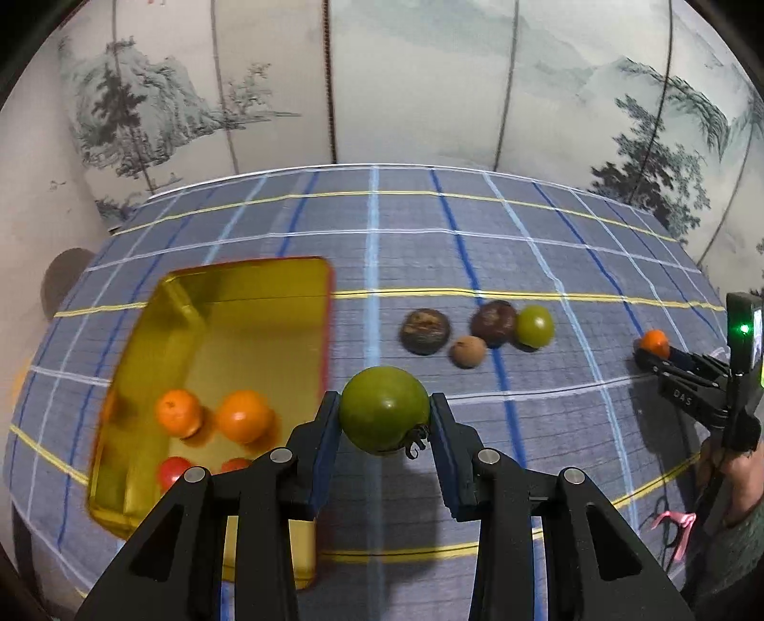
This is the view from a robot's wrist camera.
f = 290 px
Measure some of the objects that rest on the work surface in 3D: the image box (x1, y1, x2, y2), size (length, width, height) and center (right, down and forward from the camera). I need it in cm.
- dark brown round fruit: [449, 335, 487, 369], [2.4, 2.1, 2.2], [6.6, 3.4, 21.8] cm
- dark brown round fruit: [399, 308, 451, 355], [3.7, 3.0, 2.6], [3.4, 1.8, 23.0] cm

